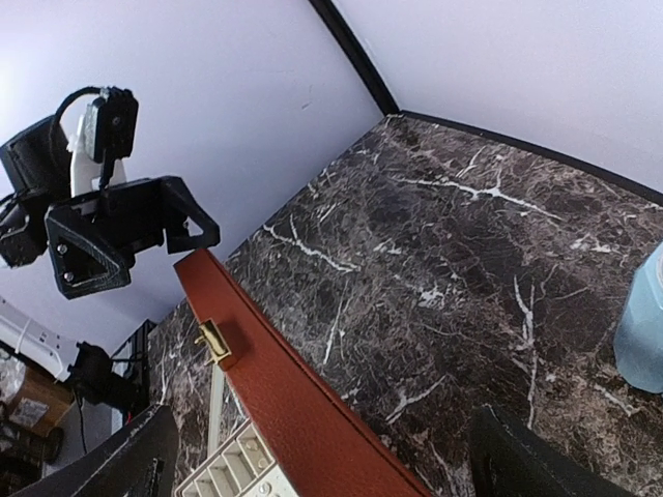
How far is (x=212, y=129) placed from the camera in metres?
0.626

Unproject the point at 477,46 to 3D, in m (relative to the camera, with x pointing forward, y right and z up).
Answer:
(0.383, 0.203, 0.266)

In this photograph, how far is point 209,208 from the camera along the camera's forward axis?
0.691 metres

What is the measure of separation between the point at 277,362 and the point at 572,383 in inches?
9.96

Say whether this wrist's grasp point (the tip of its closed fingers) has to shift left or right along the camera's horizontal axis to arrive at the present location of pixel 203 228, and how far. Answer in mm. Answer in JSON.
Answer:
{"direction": "left", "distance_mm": 89}

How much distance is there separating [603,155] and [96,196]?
1.729 feet

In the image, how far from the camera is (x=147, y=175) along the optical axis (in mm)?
608

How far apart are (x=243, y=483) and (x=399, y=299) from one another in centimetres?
25.6

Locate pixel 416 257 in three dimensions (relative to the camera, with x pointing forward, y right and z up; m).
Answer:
(0.418, 0.115, -0.010)

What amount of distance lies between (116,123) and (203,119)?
425 mm

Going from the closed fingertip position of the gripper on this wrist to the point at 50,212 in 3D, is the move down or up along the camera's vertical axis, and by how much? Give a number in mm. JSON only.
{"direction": "up", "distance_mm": 77}

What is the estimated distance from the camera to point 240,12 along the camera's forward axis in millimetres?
544

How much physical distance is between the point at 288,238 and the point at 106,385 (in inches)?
16.33

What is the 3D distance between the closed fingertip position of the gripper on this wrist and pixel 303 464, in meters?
0.014

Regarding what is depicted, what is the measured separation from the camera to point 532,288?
0.997ft

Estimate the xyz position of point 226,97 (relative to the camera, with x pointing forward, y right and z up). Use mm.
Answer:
(610, -179, 284)

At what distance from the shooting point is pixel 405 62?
0.555 meters

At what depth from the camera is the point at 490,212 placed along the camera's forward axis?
392 mm

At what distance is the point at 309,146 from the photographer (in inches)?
28.32

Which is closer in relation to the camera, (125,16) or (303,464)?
(303,464)

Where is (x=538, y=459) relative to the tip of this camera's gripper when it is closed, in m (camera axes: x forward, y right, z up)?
(-0.033, 0.049, 0.004)

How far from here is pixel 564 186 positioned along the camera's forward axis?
1.135 feet

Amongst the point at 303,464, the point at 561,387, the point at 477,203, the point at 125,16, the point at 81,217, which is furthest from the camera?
the point at 125,16

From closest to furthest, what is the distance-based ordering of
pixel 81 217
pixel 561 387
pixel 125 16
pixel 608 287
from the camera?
1. pixel 81 217
2. pixel 561 387
3. pixel 608 287
4. pixel 125 16

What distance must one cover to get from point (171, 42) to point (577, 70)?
620mm

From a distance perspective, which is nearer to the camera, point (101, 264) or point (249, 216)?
point (101, 264)

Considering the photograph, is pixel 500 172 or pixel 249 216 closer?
pixel 500 172
